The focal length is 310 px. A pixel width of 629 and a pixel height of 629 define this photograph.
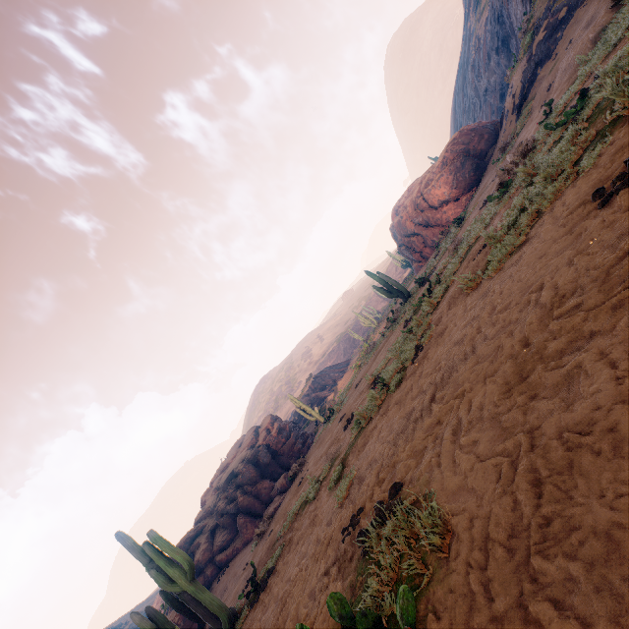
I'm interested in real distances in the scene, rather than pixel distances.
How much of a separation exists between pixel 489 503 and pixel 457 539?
1.20 ft

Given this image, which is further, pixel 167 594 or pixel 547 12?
pixel 547 12

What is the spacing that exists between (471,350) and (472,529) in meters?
2.48

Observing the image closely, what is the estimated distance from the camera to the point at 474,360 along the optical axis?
3795 mm

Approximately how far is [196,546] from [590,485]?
23.8m

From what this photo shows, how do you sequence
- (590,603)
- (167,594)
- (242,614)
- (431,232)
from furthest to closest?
(431,232), (167,594), (242,614), (590,603)

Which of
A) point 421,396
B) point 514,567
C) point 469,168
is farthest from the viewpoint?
point 469,168

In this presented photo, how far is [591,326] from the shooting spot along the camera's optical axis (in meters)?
2.19

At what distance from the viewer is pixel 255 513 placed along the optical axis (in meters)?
18.1

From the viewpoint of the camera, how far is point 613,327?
6.60ft

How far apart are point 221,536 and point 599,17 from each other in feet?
93.5

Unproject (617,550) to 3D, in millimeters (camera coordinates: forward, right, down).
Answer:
(1266, 1220, 951)

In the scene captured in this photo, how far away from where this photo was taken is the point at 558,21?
14.9 meters

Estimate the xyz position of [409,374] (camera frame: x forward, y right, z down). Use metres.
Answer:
(6.70, 2.02, 1.29)

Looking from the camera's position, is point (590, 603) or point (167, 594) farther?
point (167, 594)

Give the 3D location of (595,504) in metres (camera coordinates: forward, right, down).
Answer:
(1.44, 1.28, 0.87)

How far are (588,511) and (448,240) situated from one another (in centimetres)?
1628

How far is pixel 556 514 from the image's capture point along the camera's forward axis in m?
1.59

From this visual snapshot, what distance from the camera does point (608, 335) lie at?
2020 millimetres

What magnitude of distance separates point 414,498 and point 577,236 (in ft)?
10.4

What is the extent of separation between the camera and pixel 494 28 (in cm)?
3141

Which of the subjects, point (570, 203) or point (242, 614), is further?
point (242, 614)

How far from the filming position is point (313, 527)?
21.0ft
